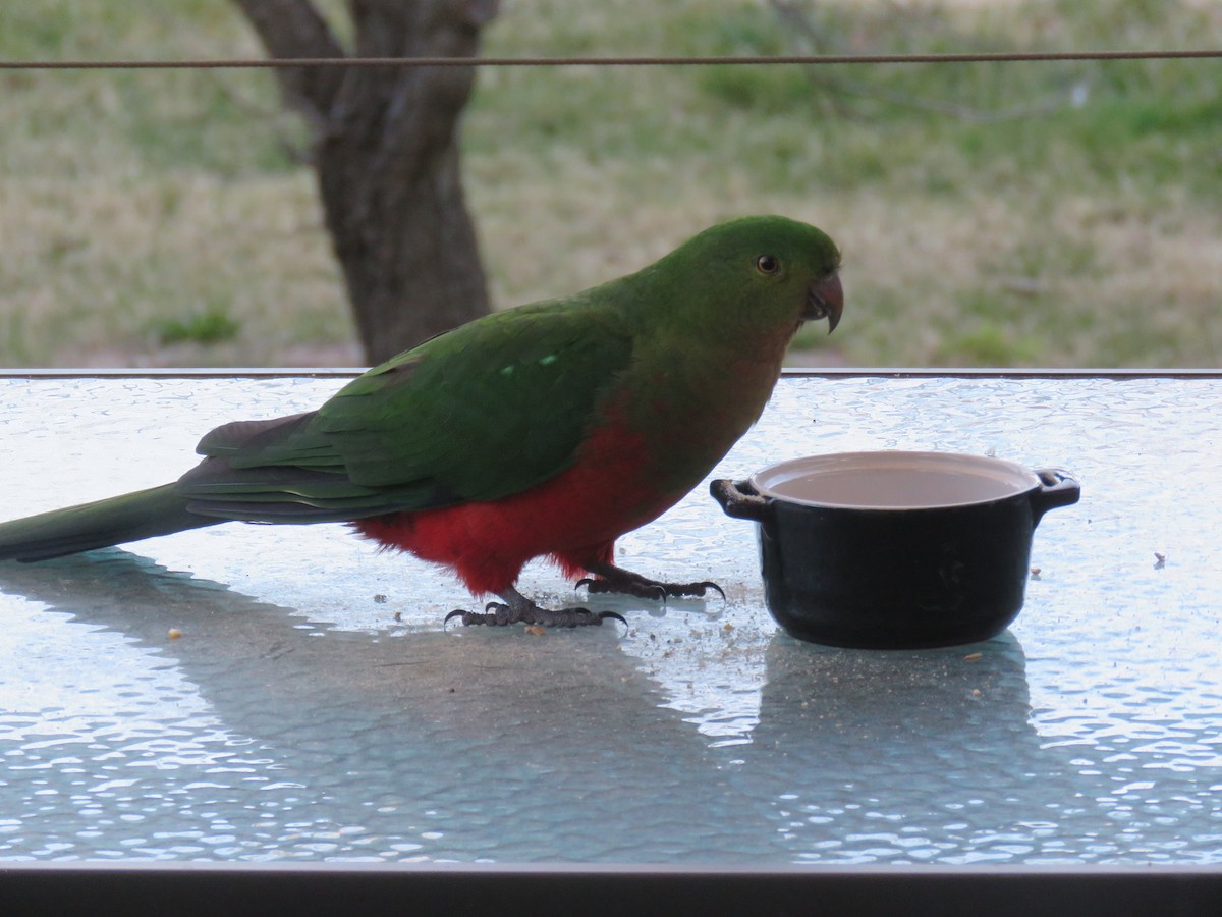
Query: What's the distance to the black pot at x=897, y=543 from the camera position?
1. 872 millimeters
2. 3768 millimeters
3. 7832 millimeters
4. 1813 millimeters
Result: 1
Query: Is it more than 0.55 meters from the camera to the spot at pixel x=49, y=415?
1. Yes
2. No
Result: 1
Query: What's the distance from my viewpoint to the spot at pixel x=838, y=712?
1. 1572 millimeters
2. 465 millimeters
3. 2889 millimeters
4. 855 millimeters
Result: 4
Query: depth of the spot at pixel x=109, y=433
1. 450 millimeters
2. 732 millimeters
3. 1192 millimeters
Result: 3
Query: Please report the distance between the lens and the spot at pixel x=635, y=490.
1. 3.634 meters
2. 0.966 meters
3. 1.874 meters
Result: 2
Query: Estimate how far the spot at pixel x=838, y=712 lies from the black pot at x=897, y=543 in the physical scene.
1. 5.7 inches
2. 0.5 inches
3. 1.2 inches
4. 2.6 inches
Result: 4
